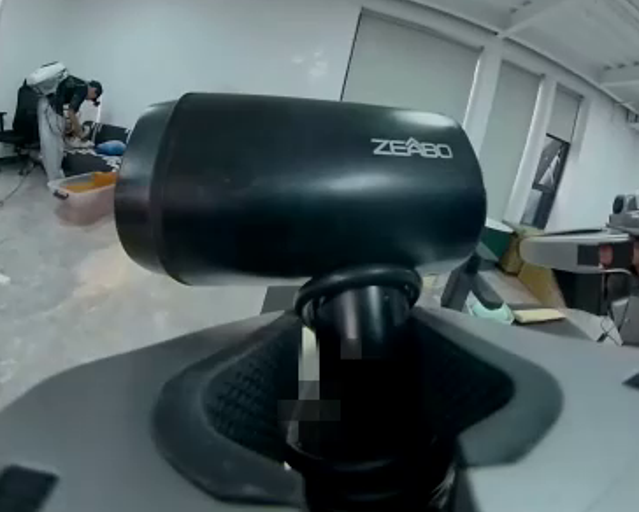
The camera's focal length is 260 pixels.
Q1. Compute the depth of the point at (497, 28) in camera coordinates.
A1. 173.3 centimeters

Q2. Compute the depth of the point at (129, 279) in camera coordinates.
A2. 150.1 centimeters

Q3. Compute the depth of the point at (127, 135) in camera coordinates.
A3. 254.4 centimeters

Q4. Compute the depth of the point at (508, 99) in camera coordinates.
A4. 232.4 centimeters

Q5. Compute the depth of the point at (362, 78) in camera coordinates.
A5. 237.4 centimeters

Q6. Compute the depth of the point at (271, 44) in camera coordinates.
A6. 216.3 centimeters

